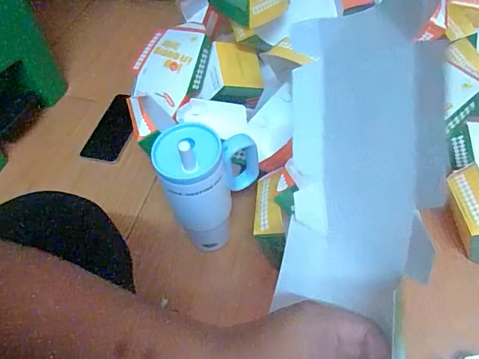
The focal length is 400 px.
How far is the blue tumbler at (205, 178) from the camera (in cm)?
54.4
